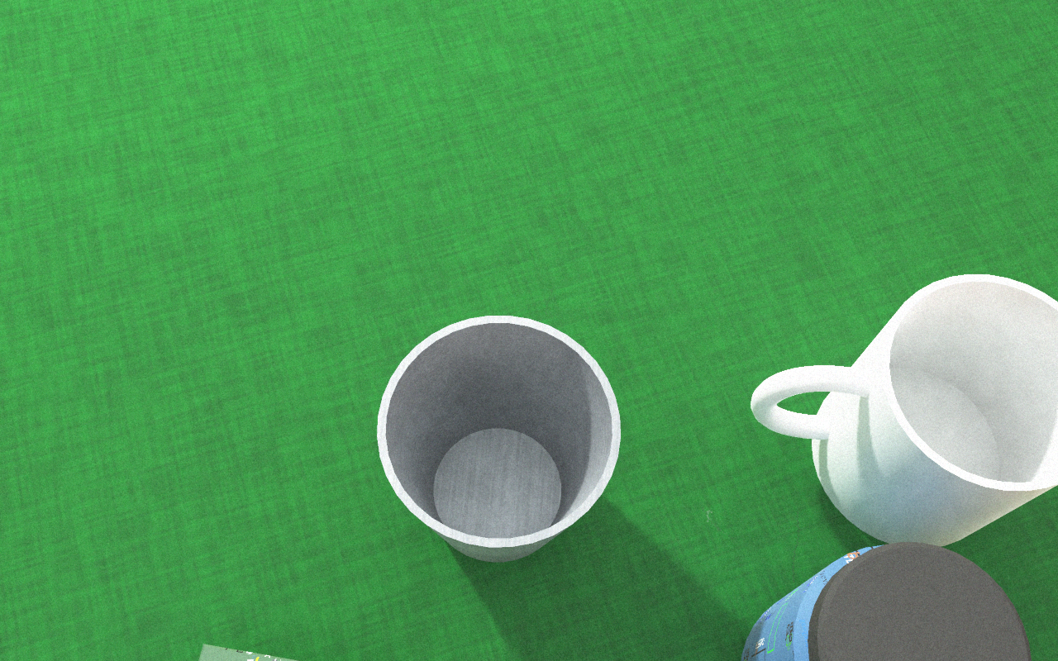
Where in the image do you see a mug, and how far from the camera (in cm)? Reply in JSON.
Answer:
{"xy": [952, 398], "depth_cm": 48.4}

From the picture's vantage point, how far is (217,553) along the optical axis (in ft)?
1.476

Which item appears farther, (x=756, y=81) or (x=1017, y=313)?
(x=756, y=81)

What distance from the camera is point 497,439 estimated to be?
0.469m

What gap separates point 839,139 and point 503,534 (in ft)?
0.846

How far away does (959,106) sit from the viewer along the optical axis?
0.551 meters

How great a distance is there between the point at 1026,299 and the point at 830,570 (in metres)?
0.133

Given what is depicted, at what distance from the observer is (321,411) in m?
0.476

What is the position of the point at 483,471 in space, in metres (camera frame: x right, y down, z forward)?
(-0.019, 0.060, 0.463)

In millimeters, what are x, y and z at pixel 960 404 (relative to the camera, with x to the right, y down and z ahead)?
(190, 33, 483)

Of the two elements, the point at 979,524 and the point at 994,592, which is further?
the point at 979,524

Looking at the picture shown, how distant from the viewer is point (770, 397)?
420 millimetres

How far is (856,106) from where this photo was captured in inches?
21.61

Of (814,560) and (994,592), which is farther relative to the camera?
(814,560)

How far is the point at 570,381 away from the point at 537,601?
0.321 feet

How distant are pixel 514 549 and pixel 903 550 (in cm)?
12.9

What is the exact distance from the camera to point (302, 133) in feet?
1.744

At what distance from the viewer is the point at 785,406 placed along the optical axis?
48.4cm
